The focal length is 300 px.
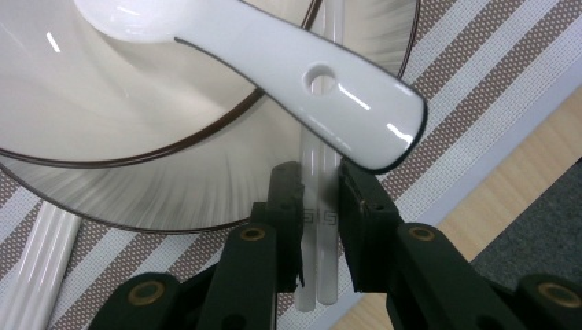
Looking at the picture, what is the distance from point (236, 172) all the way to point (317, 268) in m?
0.057

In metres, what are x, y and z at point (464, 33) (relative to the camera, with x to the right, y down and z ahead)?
(0.081, -0.061, 0.138)

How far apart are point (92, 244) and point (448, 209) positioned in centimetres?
17.6

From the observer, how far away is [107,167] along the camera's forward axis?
7.0 centimetres

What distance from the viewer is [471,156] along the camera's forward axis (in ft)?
0.473

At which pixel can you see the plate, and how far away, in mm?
(206, 200), 122 mm

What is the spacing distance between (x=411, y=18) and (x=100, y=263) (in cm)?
17.4

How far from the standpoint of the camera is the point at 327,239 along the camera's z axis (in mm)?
90

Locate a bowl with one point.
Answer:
[103, 103]

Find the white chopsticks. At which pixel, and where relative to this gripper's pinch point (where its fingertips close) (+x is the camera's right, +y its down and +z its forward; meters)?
[319,227], offset (0.000, 0.012, -0.021)

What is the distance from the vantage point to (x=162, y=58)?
0.395ft

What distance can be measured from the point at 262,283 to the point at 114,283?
13.1cm

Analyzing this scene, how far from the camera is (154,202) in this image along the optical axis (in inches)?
4.77

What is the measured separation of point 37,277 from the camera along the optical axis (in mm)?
144

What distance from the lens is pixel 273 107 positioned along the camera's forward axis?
5.16 inches

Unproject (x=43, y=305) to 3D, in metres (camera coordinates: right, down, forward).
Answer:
(-0.121, 0.069, 0.145)

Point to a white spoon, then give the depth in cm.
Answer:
[275, 55], 6.3 cm

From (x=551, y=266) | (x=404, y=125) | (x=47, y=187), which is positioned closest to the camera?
(x=404, y=125)

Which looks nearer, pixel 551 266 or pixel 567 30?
pixel 567 30

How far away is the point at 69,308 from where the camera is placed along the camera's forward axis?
0.148 m
